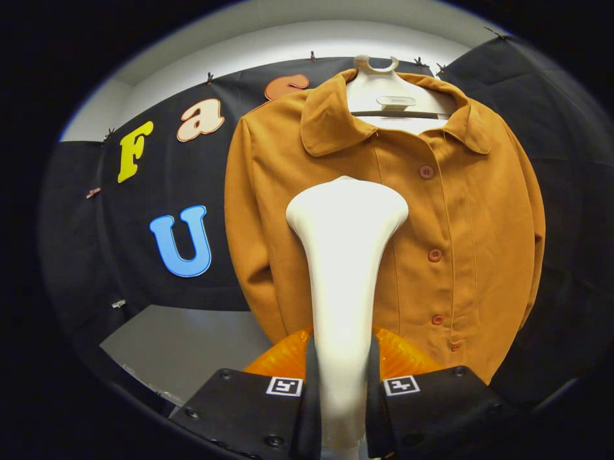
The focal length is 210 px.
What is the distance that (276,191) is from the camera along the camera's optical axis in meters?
0.221

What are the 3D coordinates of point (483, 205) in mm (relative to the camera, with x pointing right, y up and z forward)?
(211, 38, 187)

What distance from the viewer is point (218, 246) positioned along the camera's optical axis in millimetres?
778

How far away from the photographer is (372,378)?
0.066 metres

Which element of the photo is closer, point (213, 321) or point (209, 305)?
point (213, 321)

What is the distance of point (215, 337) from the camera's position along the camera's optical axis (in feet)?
1.041

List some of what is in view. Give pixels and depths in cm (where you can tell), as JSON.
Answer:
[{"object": "button", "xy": [435, 255], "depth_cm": 20.0}, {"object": "hanger", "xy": [387, 89]}, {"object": "jacket", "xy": [461, 211], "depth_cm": 19.3}, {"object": "garment steamer", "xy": [346, 255]}]

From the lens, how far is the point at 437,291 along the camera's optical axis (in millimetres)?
199

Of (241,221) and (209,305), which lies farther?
(209,305)

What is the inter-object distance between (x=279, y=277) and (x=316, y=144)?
0.559ft

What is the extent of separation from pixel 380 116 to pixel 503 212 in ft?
0.695

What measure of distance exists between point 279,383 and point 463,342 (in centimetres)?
27.3

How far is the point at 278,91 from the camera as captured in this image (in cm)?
69.8

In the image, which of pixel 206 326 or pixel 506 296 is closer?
pixel 506 296

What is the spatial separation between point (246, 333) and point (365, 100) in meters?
0.450

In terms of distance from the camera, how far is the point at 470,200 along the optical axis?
0.191 m

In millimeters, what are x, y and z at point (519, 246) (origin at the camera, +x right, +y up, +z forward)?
(281, -22, 171)

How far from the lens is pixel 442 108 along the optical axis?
0.196 m
